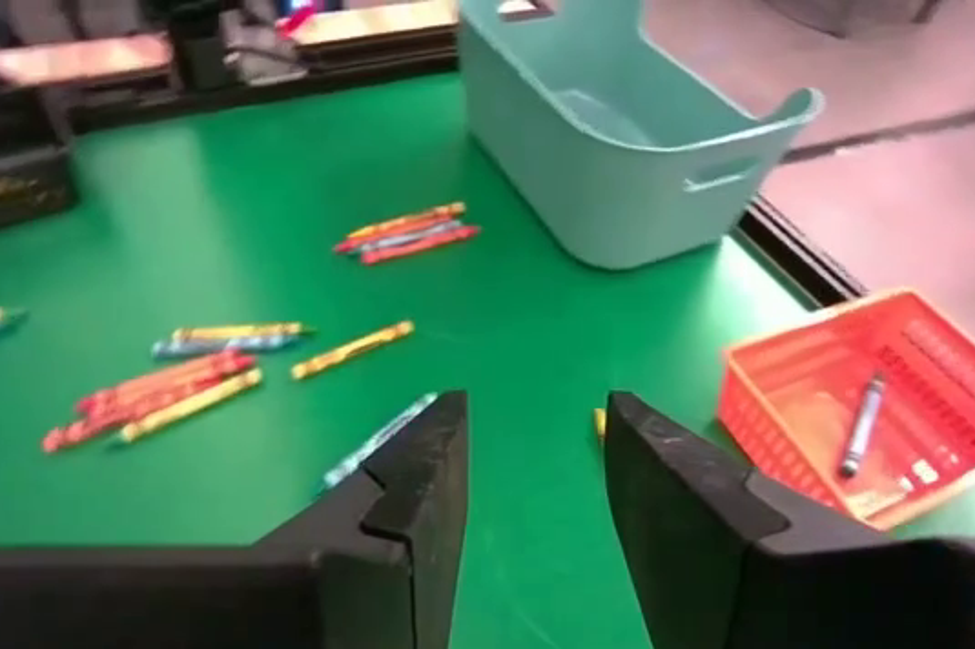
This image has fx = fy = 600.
Q: If a horizontal line swept down the image from its top edge, which would it touch first, the yellow crayon seen at column 319, row 363 or the orange-red crayon seen at column 376, row 256?
A: The orange-red crayon.
Q: If the image is split into two equal columns numbered 0 and 1 from the right, which holds the orange basket seen at column 966, row 422, column 0 or column 1?
A: Column 0.
